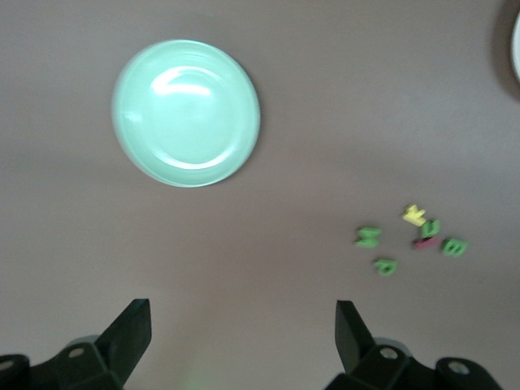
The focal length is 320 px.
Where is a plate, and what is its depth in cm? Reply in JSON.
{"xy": [187, 109], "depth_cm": 45.5}
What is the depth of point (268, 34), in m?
0.432
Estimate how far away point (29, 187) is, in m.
0.494
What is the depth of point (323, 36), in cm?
43.1
